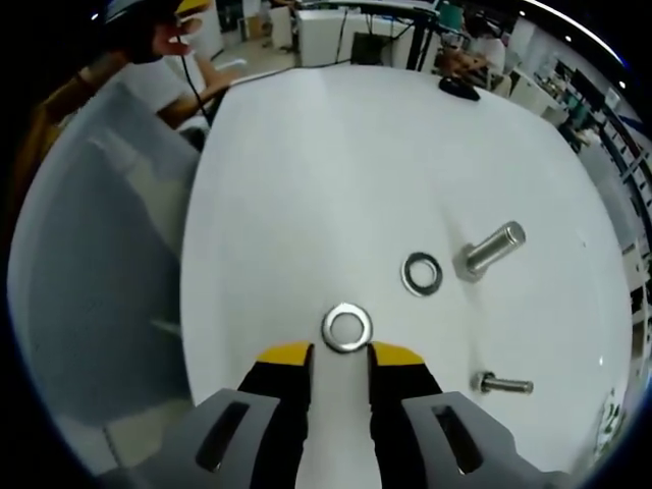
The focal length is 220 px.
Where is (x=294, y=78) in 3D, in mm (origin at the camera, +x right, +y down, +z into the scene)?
(-68, -301, 291)

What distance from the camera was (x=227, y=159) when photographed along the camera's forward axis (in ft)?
0.668

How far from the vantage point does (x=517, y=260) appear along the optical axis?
166 millimetres

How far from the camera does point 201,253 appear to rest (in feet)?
0.525

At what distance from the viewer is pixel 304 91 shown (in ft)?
0.881

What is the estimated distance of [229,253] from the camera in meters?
0.161

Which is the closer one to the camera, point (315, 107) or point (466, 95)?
point (315, 107)

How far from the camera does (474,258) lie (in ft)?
0.470

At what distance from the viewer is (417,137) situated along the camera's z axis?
22.8cm

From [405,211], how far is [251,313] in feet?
0.497

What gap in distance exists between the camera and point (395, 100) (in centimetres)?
26.6

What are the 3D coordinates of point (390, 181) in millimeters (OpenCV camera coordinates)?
(55, -64, 194)

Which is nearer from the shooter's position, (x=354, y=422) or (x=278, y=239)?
(x=354, y=422)

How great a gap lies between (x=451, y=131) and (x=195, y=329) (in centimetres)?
37.5

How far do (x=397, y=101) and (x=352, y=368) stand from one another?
346 mm

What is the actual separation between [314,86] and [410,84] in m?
0.185

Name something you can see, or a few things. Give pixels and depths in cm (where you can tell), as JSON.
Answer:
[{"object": "small bolt", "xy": [501, 383]}, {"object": "large bolt", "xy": [494, 248], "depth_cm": 11.9}]

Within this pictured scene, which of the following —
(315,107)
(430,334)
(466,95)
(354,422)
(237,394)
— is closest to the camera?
(237,394)
